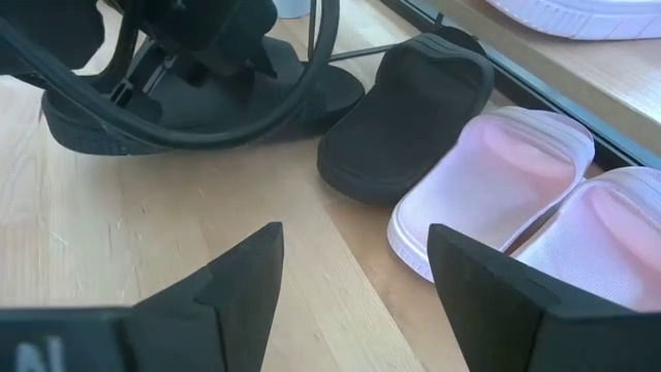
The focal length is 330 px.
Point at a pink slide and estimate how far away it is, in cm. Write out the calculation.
Location: (510, 171)
Endpoints: (453, 150), (525, 228)
Size in the image = √((525 - 453)² + (228 - 150)²) = 106 px
Actual size ≈ 8.7 cm
Depth = focal length × actual size / size in the image = 330 × 8.7 / 106 = 27.1 cm
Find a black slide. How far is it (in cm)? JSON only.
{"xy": [386, 144], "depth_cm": 30.1}
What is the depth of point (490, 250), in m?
0.082
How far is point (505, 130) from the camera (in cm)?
30.5
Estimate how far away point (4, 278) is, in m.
0.219
